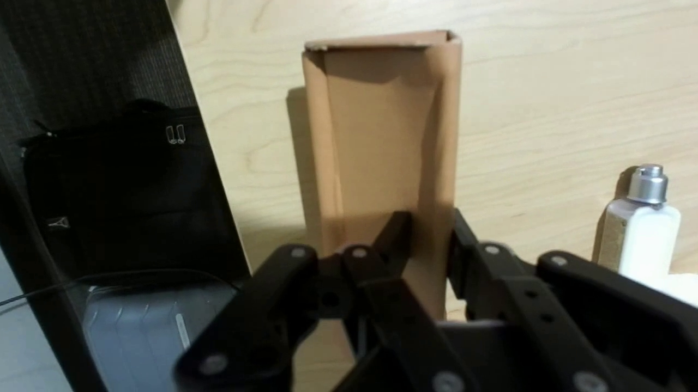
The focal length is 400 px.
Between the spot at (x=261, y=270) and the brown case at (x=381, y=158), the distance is 2.7 inches.
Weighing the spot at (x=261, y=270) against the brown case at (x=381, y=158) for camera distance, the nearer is the spot at (x=261, y=270).
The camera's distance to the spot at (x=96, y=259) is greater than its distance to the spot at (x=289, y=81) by 23.0 inches.
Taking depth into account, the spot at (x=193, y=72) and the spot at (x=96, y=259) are 29.6 inches apart.
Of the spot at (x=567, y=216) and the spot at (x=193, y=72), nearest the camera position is the spot at (x=193, y=72).
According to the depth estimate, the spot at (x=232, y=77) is 8.5 inches from the camera.
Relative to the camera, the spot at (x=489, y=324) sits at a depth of 3.8 inches.
